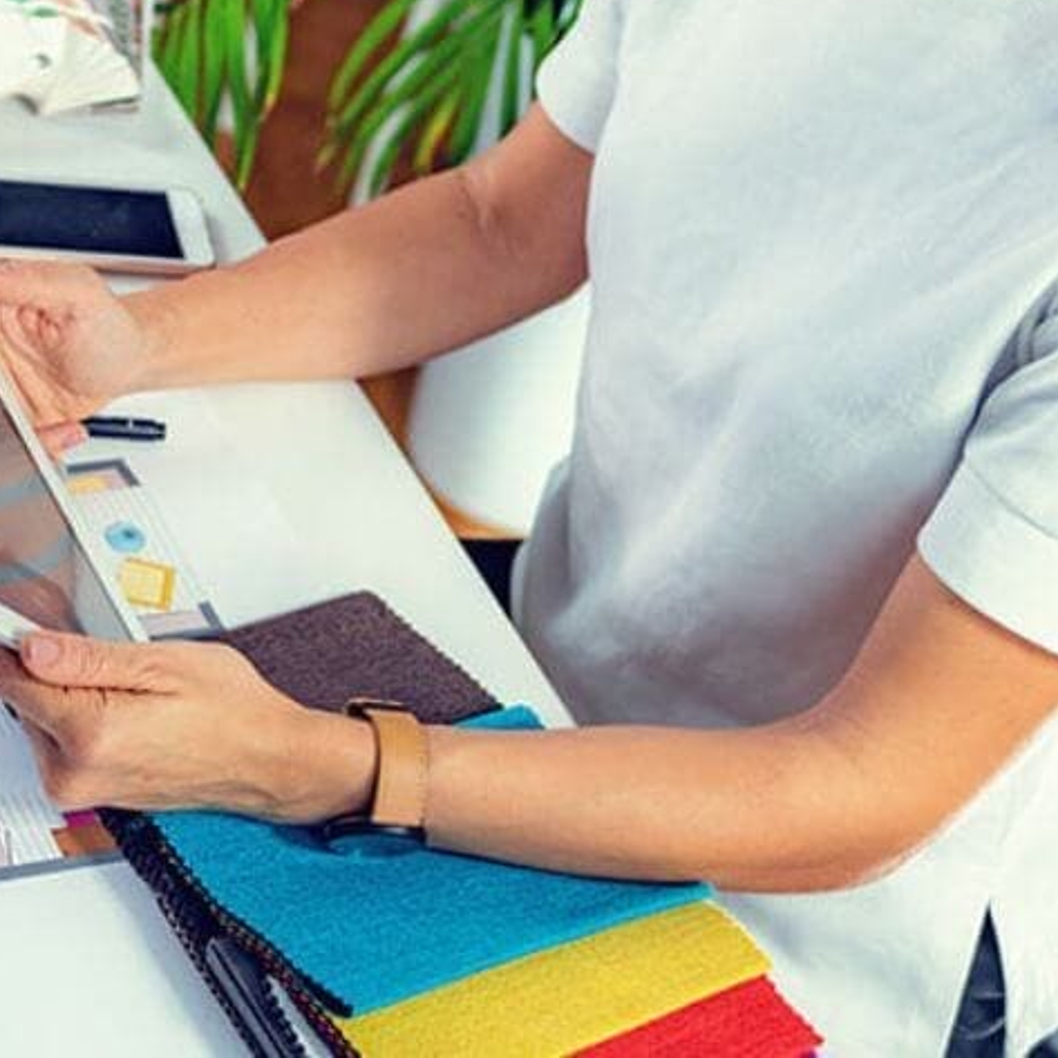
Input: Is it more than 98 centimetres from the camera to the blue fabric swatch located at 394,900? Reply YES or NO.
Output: YES
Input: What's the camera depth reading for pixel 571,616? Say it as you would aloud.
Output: Two hundred thirteen centimetres
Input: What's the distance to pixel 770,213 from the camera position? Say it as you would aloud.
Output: One hundred ninety-nine centimetres
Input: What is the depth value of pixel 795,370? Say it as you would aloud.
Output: One hundred ninety-seven centimetres
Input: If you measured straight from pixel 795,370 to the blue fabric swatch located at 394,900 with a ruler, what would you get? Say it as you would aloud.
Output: Thirty centimetres
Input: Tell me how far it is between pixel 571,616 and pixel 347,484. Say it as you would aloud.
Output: Twelve centimetres
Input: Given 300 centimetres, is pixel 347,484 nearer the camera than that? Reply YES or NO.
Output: YES
